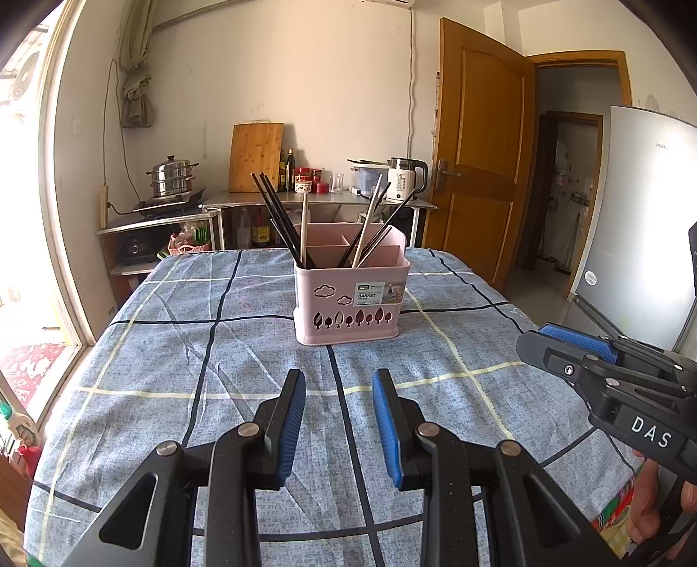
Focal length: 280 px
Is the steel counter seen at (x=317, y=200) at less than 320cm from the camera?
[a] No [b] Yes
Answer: b
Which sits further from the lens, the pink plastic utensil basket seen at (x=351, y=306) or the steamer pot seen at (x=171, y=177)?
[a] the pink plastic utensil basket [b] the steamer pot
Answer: b
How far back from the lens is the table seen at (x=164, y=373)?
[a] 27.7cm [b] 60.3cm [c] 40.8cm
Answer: a
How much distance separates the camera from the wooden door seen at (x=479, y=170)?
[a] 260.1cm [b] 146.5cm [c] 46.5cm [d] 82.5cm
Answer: b
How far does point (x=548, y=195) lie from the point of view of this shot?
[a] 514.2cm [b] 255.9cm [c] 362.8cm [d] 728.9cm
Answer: b
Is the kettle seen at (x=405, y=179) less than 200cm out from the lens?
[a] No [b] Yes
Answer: b
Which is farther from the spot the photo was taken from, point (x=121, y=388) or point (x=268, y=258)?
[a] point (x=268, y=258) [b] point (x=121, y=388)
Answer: a
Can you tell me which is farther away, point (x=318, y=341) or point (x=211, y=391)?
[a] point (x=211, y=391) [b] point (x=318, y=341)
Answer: b
